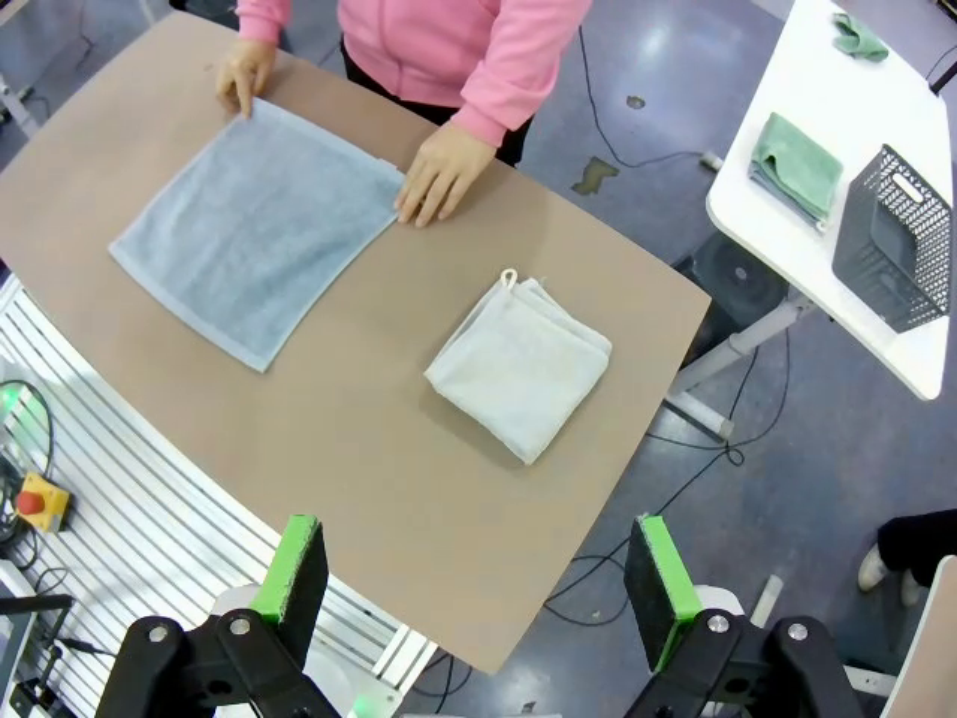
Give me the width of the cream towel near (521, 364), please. ~6.8 inches.
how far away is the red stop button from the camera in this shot ~23.7 inches.
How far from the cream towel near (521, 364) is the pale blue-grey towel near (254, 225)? ~16.6 inches.
